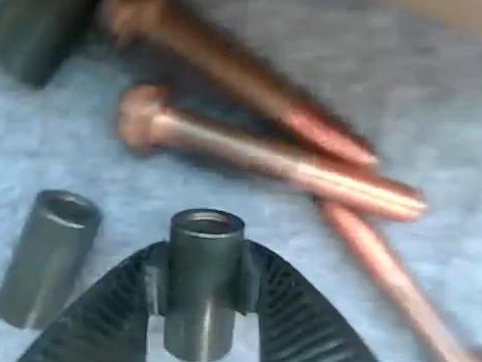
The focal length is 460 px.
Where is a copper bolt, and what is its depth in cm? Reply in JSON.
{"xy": [219, 44], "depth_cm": 10.9}
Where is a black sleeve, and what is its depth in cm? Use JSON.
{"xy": [203, 308], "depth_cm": 11.2}
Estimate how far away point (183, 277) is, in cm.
11.1
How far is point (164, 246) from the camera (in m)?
0.123
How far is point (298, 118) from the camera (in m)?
0.113
